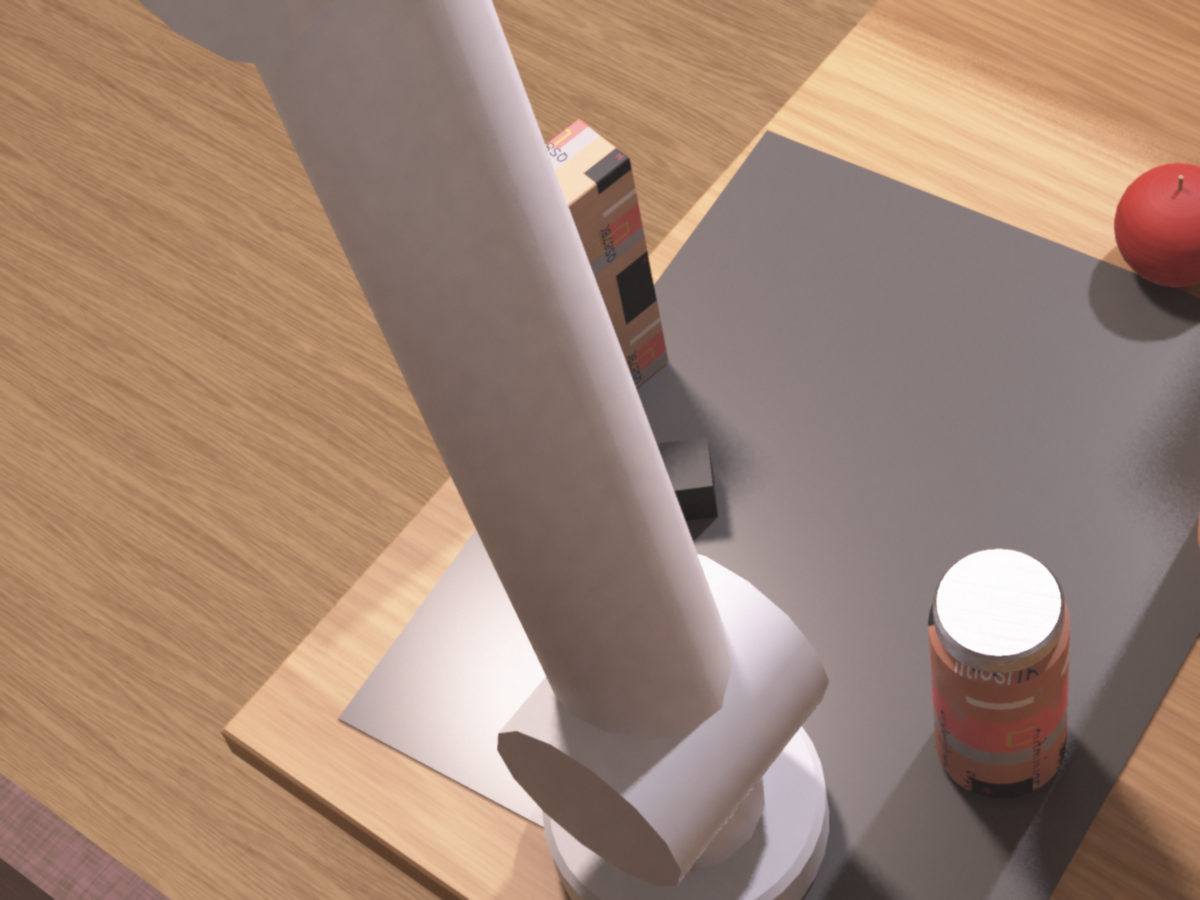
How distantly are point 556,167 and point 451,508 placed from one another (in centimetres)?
21.7

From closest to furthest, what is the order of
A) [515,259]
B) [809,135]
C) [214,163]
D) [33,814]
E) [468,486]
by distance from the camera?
1. [33,814]
2. [515,259]
3. [468,486]
4. [809,135]
5. [214,163]

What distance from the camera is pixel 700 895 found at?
126.3cm

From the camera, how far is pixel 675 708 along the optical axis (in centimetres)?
115.3

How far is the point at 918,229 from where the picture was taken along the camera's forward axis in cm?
151.1

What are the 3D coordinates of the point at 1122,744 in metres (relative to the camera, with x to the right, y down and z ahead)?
(0.262, 0.148, 1.315)

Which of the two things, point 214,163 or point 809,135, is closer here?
point 809,135

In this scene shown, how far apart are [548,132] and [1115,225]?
1200 mm

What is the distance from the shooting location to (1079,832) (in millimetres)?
1292

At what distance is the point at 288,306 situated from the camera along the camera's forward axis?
2.508 metres

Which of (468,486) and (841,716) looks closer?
(468,486)

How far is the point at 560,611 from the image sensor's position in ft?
3.580

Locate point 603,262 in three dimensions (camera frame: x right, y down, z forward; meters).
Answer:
(0.002, -0.098, 1.376)

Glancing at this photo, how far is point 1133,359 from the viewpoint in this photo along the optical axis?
1.442 metres

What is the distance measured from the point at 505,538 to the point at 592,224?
0.327 m

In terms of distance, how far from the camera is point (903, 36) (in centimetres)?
159.6

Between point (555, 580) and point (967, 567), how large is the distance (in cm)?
23.8
